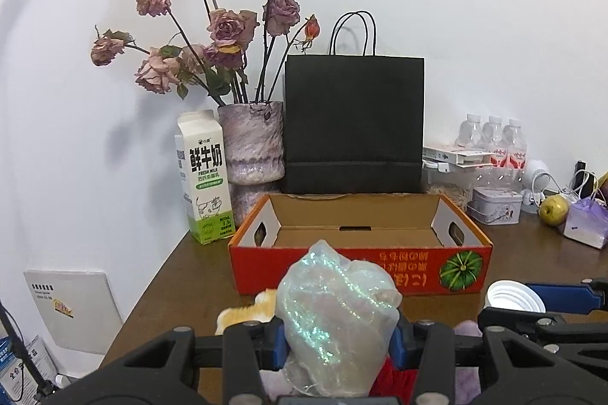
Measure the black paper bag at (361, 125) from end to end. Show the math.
Real span ≈ 24.9 cm
Edges: (284, 124), (423, 126)
Span in the image = √((423 - 284)² + (126 - 124)²) = 139 px
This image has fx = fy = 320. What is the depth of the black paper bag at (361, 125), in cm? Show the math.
Distance = focal length · real span / span in the image = 320 · 24.9 / 139 = 57.3 cm
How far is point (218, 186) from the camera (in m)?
0.525
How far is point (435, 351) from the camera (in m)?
0.083
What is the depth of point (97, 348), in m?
0.802
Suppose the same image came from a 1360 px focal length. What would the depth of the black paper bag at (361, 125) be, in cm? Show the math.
Distance = focal length · real span / span in the image = 1360 · 24.9 / 139 = 243.6 cm
